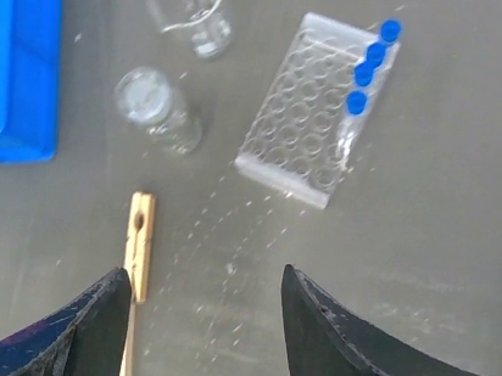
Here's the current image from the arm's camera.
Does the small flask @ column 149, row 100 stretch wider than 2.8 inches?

Nope.

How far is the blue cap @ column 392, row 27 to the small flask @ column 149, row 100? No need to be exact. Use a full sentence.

Measured point to point, the blue cap @ column 392, row 27 and the small flask @ column 149, row 100 are 7 inches apart.

